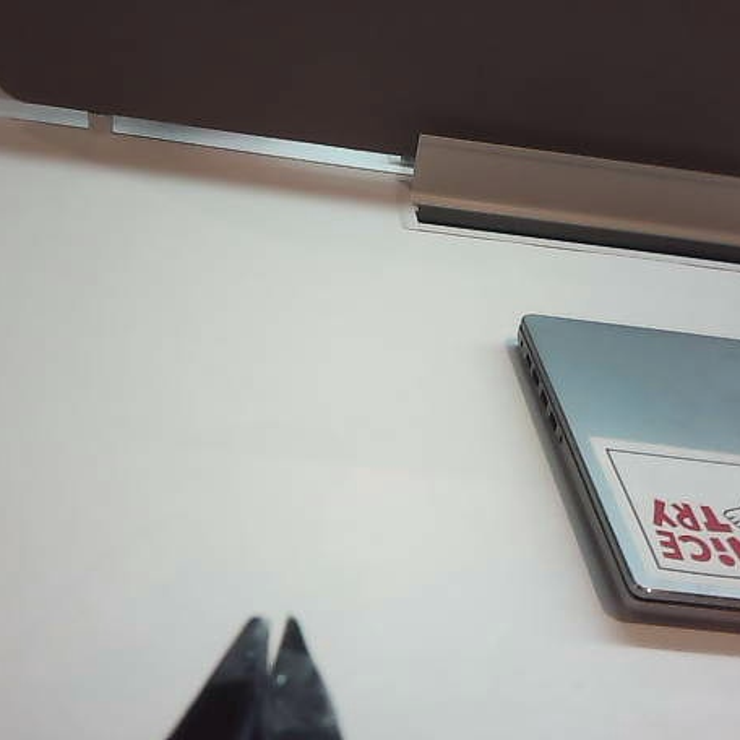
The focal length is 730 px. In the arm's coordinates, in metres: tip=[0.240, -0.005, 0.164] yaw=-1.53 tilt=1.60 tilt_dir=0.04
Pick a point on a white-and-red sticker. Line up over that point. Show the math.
White-and-red sticker: at (713, 529)
Going straight down, the gripper lands: below the image
Gap right in the image ≈ 0.189 m
Gap up in the image ≈ 0.191 m
Image right, in the arm's axes = (cos(yaw), sin(yaw)) = (cos(-1.53), sin(-1.53)) = (0.041, -0.999)
Image up, in the arm's axes = (-sin(yaw), cos(yaw)) = (0.999, 0.041)
Move = gap right × image right + gap up × image up = 0.189 × (0.041, -0.999) + 0.191 × (0.999, 0.041) = (0.199, -0.181) m
Goal = tip + move = (0.240, -0.005) + (0.199, -0.181) = (0.439, -0.186) m
Distance to move = √(0.199² + (-0.181)²) = 0.269 m
Lined up before the move (within 0.02 m)? 0.269 ≥ 0.02, so no
